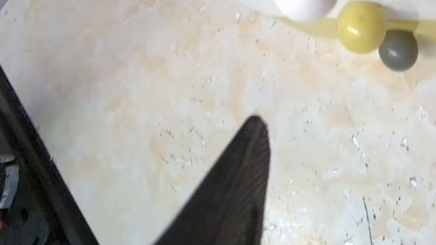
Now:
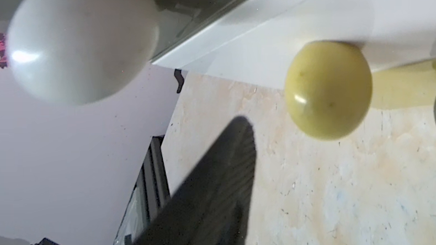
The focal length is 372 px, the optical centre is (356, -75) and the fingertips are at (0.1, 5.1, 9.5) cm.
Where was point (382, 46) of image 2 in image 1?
[386, 8]
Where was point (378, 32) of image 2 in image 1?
[388, 1]
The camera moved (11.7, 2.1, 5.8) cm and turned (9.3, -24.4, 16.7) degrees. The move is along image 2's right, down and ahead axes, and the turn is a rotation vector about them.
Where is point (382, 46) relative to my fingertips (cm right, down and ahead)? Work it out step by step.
In image 1: (386, 8)
Lens distortion: small
Without the rotation = (386, 8) rotated by (-9.3, 24.4, -16.7) degrees = (607, 52)
Parallax in x = 607 - 382 = 225 px
Pixels from centre = 607 - 356 = 251 px
Depth = (focal length * move right - pixels from centre * move ahead) / parallax = (372 * 11.7 - 251 * 5.8) / 225 = (4352.4 - 1455.8) / 225 = 2896.6 / 225 = 12.9 cm
Right of the camera ~ 0.9 cm
Down from the camera ~ 3.9 cm
From the fingertips = (right, down, depth) - fingertips = (0.9, 3.9, 12.9) - (0.1, 5.1, 9.5) = (0.8, -1.2, 3.4) cm
Would closing now pinch that exact spot? no
